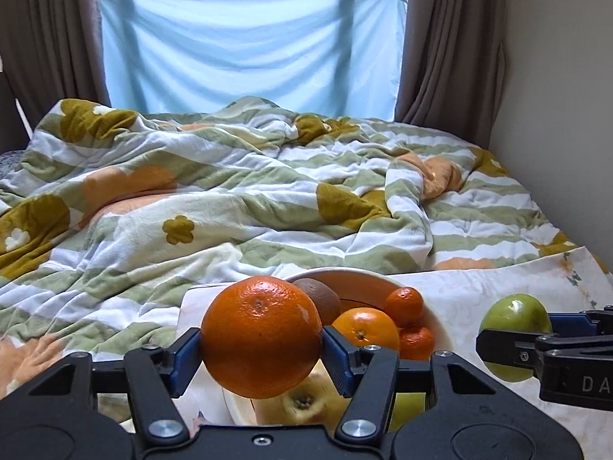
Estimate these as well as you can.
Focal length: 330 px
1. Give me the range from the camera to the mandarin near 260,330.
4.8 inches
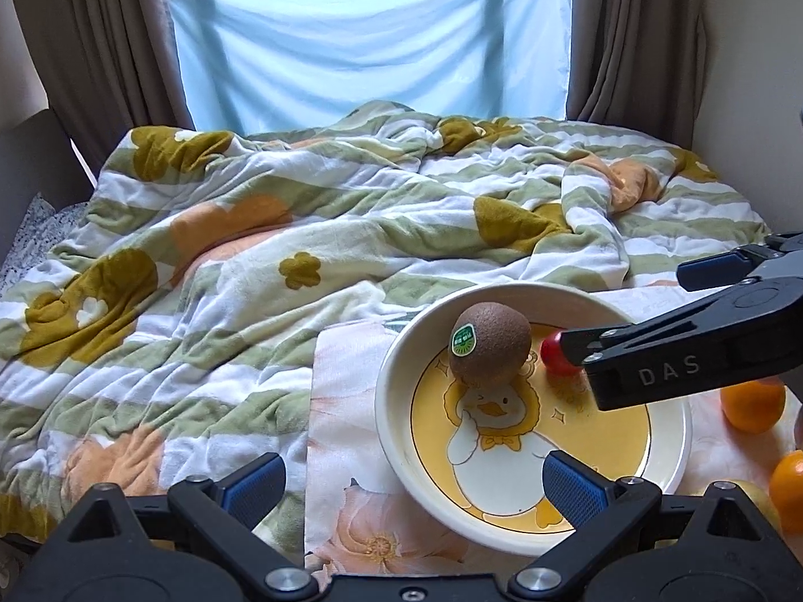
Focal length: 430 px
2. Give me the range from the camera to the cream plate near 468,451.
9.6 inches
